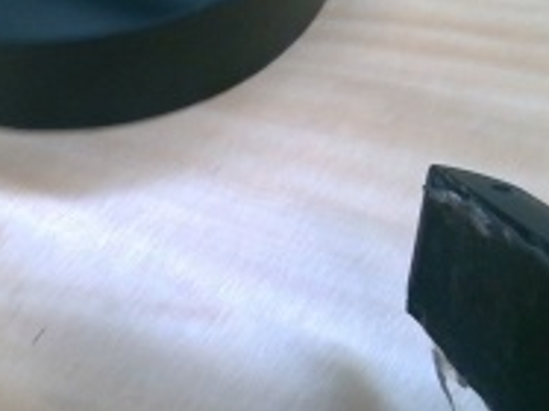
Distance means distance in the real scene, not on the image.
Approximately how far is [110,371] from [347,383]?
0.146 feet

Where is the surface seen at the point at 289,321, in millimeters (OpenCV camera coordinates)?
(2, 23, 130)

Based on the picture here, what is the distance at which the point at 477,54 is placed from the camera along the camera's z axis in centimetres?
16.9

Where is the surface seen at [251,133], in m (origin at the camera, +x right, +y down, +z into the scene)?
(-0.006, -0.017, 0.150)

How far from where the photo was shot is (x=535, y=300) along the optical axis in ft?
0.259

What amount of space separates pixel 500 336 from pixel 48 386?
78 millimetres

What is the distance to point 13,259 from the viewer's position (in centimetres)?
12.8

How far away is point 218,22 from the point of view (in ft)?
0.433

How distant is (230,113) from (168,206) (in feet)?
0.094

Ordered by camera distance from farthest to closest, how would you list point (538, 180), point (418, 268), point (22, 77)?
point (538, 180) > point (22, 77) > point (418, 268)

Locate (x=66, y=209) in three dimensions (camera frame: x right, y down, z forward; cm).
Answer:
(-4.6, 0.1, 13.6)

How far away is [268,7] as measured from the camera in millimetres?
141

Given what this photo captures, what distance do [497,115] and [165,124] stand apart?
76mm

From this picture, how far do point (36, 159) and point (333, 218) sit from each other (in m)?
0.068

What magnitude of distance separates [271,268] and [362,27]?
0.235ft

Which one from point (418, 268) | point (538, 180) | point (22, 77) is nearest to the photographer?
point (418, 268)

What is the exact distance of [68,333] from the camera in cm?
12.2

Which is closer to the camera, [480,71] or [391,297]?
[391,297]

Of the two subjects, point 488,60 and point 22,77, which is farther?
point 488,60

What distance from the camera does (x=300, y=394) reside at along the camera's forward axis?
0.123 metres

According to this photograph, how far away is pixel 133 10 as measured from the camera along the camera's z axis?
6.65 inches

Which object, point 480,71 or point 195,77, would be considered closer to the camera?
point 195,77

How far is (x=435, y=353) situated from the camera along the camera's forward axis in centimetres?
13.1
